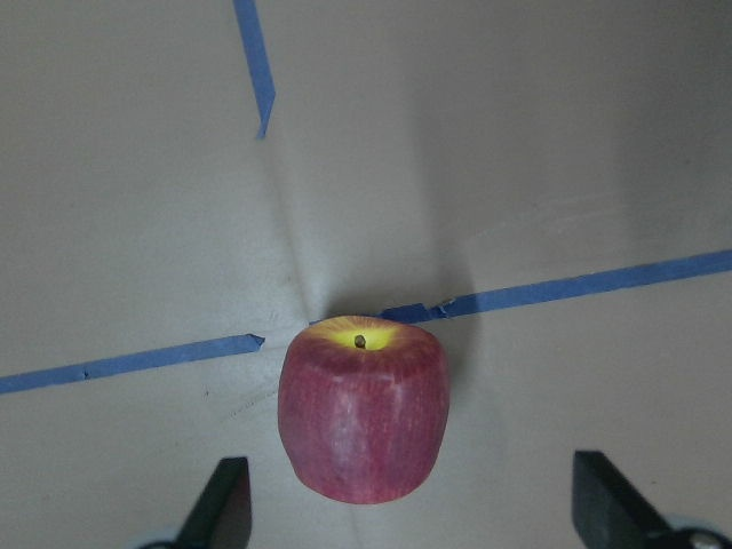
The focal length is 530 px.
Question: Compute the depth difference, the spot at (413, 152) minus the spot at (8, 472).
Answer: -0.066 metres

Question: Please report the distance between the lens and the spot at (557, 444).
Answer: 0.269 metres

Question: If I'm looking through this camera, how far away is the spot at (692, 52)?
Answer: 0.224 metres

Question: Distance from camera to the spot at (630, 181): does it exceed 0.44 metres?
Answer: no

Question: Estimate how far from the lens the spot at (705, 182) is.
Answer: 0.235 metres

